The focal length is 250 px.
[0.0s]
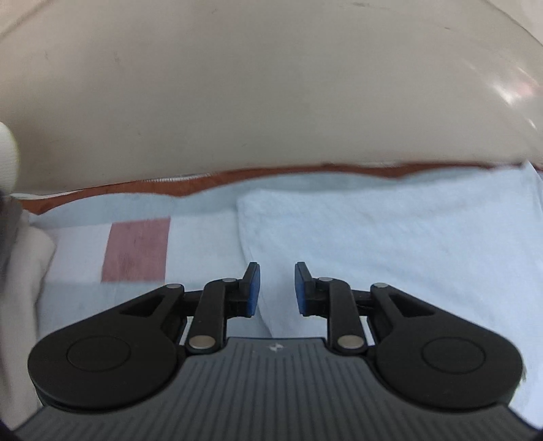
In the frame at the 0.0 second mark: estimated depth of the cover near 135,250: 18.4 cm
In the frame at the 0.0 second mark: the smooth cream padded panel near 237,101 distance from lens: 20.7 cm
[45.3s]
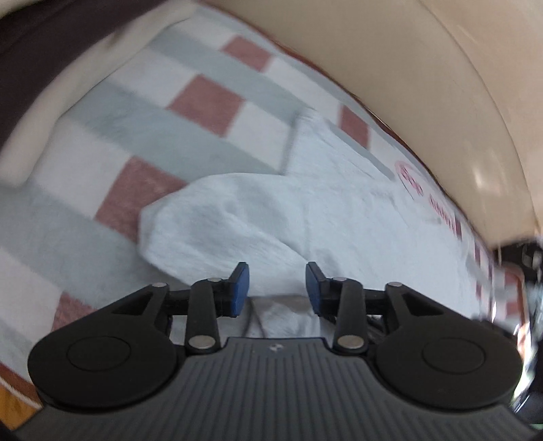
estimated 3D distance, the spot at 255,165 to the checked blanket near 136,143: 12.0 cm
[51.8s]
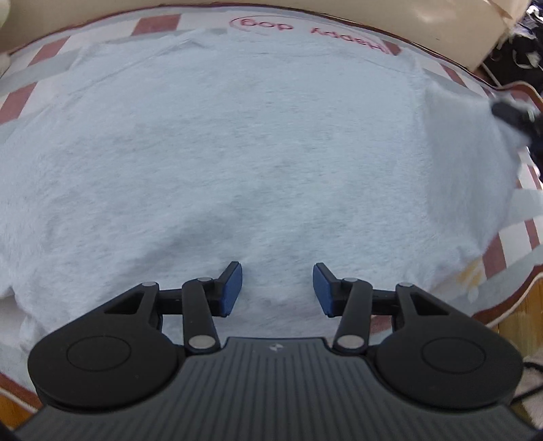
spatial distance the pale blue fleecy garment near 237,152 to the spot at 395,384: 18.8 cm
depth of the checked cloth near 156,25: 26.1 cm
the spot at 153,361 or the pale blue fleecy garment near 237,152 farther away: the pale blue fleecy garment near 237,152
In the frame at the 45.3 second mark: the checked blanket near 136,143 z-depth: 19.1 cm
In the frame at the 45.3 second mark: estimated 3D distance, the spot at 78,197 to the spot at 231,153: 14.9 cm
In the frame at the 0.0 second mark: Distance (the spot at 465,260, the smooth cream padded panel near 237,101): 25.4 cm
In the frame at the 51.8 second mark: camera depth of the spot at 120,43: 23.4 cm
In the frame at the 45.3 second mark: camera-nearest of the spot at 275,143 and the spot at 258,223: the spot at 258,223
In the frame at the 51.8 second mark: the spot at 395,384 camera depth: 4.2 cm
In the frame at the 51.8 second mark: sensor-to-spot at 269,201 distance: 18.7 cm
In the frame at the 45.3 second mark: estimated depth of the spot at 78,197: 15.5 cm
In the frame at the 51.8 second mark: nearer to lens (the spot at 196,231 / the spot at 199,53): the spot at 196,231
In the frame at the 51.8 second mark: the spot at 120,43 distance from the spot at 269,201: 31.5 cm
